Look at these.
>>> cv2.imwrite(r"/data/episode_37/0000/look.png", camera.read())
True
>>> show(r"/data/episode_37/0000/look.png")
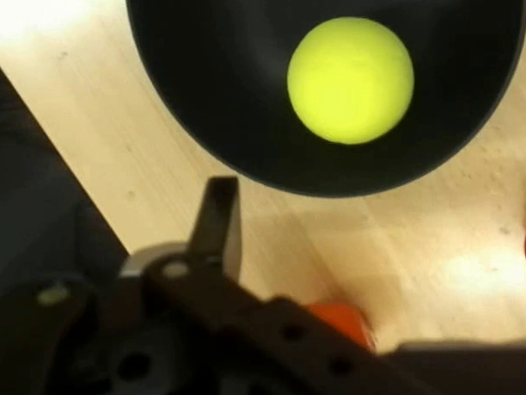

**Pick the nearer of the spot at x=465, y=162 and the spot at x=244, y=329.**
The spot at x=244, y=329.

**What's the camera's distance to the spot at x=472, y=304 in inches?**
13.9 inches.

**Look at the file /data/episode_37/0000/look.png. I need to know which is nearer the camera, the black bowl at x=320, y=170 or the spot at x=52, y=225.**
The black bowl at x=320, y=170.

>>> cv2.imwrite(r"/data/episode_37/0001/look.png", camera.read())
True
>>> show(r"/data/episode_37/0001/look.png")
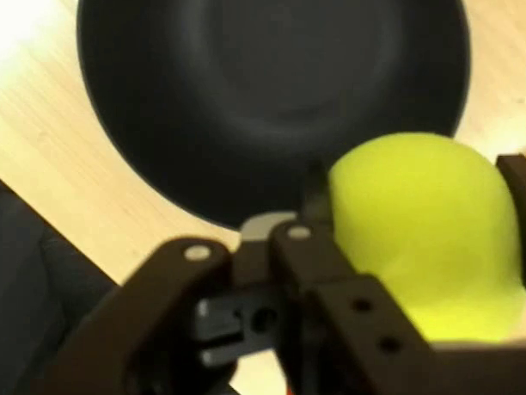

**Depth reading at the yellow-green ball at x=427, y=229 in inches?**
5.4 inches.

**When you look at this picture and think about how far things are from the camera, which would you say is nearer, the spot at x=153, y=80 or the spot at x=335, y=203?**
The spot at x=335, y=203.

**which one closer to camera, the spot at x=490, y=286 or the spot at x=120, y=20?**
The spot at x=490, y=286.

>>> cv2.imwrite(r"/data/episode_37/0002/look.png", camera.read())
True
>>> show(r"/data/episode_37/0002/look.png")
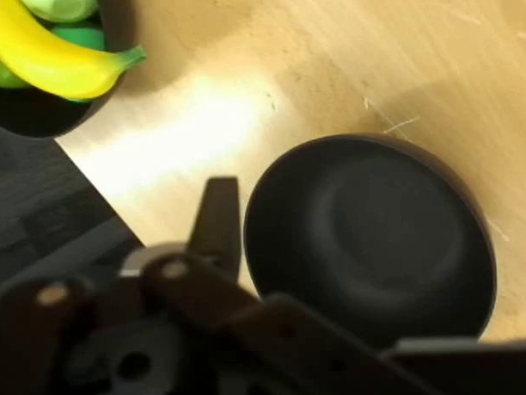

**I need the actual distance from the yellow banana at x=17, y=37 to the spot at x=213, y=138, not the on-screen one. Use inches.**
6.0 inches.

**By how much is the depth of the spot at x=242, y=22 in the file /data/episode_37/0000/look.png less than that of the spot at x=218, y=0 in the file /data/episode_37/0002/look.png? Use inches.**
5.1 inches.

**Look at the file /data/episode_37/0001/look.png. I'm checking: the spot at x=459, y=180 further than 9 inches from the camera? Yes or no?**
No.

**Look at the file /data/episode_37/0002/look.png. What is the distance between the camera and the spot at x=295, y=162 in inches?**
16.5 inches.

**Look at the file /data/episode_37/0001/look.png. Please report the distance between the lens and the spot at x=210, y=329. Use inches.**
4.5 inches.

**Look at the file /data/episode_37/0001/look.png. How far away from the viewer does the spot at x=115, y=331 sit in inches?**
3.8 inches.

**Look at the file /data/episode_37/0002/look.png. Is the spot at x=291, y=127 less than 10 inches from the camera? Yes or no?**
No.

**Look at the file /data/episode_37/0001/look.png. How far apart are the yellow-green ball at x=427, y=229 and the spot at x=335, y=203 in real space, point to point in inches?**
0.9 inches.

